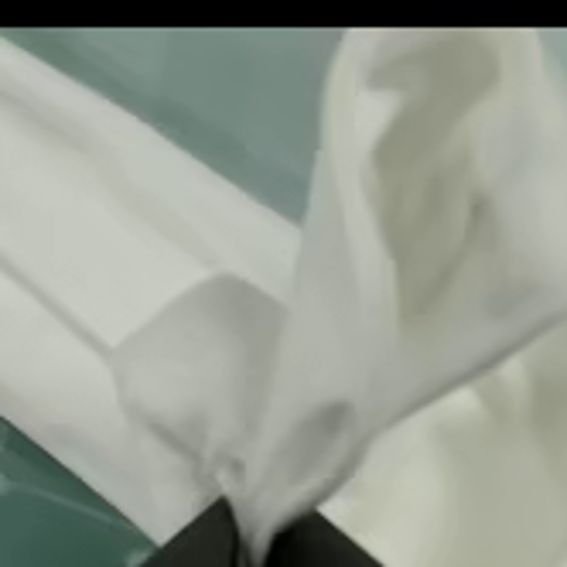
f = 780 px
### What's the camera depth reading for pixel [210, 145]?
35.0 cm

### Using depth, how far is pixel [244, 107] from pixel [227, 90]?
1.1 cm

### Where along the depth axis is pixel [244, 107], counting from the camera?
34.7 cm

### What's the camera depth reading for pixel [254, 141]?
34.6 cm

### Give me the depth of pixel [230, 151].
34.8 cm

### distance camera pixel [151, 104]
35.4 cm

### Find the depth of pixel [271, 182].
34.5 cm

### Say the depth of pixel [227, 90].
34.8 cm

